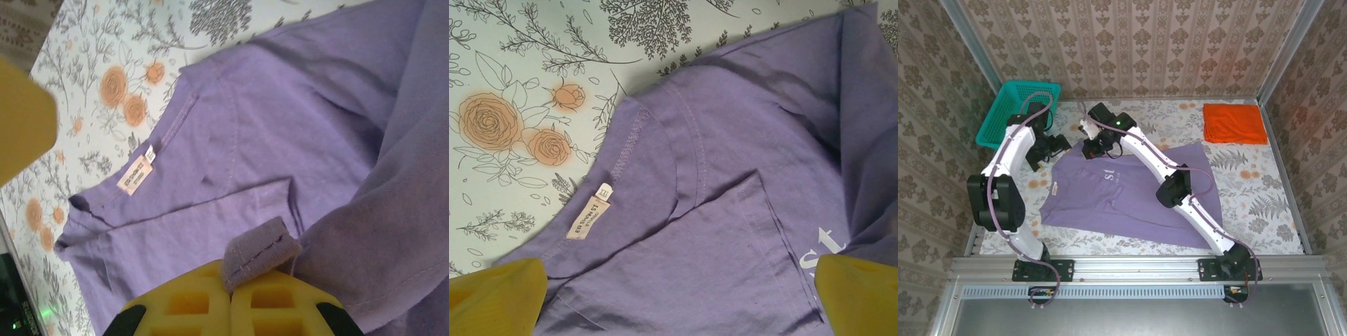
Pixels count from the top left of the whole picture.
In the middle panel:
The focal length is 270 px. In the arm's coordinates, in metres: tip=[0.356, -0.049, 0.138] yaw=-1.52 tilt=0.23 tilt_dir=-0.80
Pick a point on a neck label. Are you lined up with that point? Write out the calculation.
Neck label: at (590, 210)
Going straight down, the gripper lands at: (651, 167)
Error right in the image ≈ -0.049 m
Error up in the image ≈ -0.031 m
Image right, in the arm's axes = (cos(yaw), sin(yaw)) = (cos(-1.52), sin(-1.52)) = (0.051, -0.999)
Image up, in the arm's axes = (-sin(yaw), cos(yaw)) = (0.999, 0.051)
Move = error right × image right + error up × image up = -0.049 × (0.051, -0.999) + (-0.031) × (0.999, 0.051) = (-0.033, 0.047) m
New position = tip + move = (0.356, -0.049) + (-0.033, 0.047) = (0.323, -0.002) m
Distance to move = √((-0.033)² + 0.047²) = 0.057 m
Lined up (within 0.02 m)? 0.057 ≥ 0.02, so no
